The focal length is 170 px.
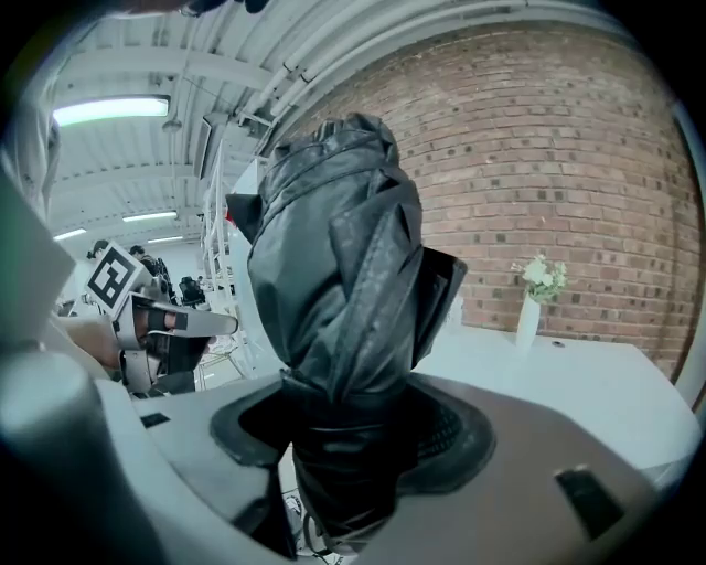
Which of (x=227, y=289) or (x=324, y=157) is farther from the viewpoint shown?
(x=227, y=289)

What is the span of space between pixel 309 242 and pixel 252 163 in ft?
2.499

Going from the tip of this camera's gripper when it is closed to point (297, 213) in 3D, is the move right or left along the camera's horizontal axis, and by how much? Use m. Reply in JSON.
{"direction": "left", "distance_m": 0.018}

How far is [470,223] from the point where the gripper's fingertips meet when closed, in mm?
795

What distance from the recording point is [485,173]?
511mm

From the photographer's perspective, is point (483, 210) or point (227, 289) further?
point (227, 289)

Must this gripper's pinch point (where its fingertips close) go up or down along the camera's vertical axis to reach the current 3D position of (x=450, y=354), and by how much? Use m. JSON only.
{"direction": "down", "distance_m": 0.181}

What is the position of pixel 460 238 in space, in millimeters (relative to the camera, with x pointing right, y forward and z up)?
(483, 648, 216)

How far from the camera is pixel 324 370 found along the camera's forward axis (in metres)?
0.070

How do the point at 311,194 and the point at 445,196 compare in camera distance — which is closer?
the point at 311,194

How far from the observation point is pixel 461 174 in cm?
57.7

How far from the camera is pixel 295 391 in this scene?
0.252ft

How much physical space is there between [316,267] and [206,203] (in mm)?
2103

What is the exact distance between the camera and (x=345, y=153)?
7.1 centimetres

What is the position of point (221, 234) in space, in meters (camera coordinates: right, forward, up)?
(-0.800, 0.851, 0.328)

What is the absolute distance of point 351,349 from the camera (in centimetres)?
6.4

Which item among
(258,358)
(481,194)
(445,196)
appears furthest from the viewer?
(258,358)

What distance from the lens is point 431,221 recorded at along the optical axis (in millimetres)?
713

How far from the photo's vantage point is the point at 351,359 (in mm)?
64

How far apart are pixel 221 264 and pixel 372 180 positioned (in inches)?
45.13

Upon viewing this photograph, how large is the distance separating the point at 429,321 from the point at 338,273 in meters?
0.053

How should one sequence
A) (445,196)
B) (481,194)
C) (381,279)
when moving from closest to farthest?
(381,279) < (481,194) < (445,196)

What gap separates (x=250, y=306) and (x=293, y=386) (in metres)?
0.801

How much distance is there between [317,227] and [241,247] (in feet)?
2.668

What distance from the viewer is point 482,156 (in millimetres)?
495

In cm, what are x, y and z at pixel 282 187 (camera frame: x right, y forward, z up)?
(-3.6, 7.6, 5.2)

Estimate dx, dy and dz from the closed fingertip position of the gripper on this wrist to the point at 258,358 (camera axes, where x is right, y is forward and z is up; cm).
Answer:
(-53.9, 76.4, -36.2)
